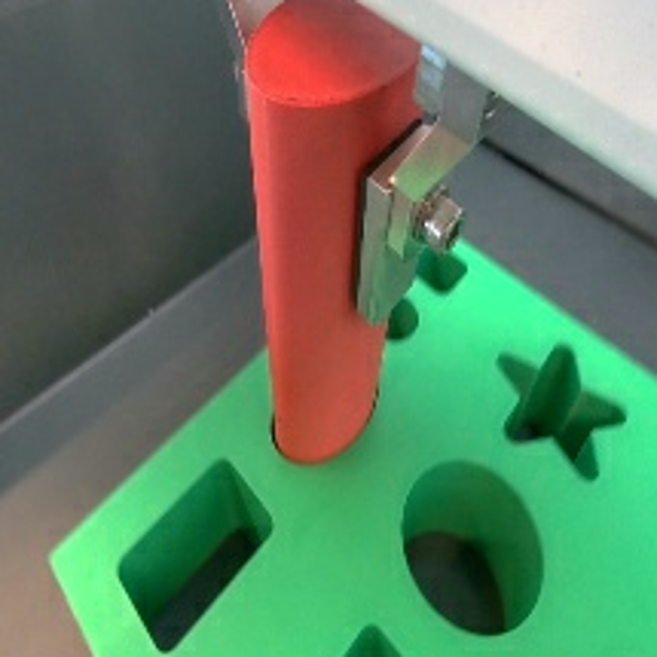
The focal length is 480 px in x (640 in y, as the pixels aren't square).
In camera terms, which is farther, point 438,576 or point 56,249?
point 56,249

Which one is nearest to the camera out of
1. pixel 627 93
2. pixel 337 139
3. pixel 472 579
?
pixel 627 93

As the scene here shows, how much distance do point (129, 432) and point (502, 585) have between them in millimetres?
199

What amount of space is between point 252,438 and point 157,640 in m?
0.080

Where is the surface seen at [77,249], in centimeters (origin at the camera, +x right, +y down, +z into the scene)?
(-14.2, -3.4, 26.4)

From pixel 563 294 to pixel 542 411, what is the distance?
0.310ft

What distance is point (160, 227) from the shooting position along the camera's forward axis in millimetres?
295

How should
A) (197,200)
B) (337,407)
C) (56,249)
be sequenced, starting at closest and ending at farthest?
1. (337,407)
2. (56,249)
3. (197,200)

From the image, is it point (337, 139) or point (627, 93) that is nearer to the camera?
point (627, 93)

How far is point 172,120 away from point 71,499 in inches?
6.75

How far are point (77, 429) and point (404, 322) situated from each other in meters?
0.187

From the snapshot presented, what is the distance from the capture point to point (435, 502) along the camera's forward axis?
0.717ft

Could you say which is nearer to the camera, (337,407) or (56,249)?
(337,407)

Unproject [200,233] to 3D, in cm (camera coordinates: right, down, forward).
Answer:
(-8.6, -4.8, 31.6)

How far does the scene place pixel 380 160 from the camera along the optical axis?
0.115m

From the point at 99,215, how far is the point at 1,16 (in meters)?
0.083

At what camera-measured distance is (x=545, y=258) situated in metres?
0.343

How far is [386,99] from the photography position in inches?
4.14

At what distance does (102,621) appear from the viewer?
163 mm

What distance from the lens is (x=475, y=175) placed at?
392mm

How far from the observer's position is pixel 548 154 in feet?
1.260

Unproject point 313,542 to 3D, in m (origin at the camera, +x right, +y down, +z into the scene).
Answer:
(-0.006, 0.061, 0.181)

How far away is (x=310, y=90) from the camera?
0.334 feet
